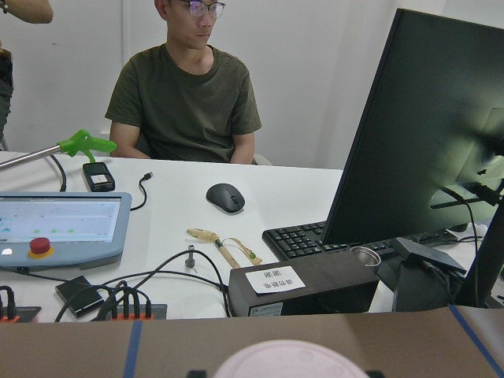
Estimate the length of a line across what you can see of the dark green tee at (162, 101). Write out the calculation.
True size ≈ 48.8 cm
Edge pixels: (111, 98), (256, 107)
Apparent size = √((256 − 111)² + (107 − 98)²) = 145 px
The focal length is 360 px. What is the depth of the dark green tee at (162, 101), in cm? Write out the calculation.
Distance from the camera = focal length × true size / apparent size = 360 × 48.8 / 145 = 121.2 cm
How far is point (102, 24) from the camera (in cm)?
194.7
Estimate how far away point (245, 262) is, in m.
0.68
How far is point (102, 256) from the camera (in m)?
0.60
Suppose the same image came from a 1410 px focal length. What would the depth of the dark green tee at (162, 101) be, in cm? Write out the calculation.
Distance from the camera = focal length × true size / apparent size = 1410 × 48.8 / 145 = 474.5 cm
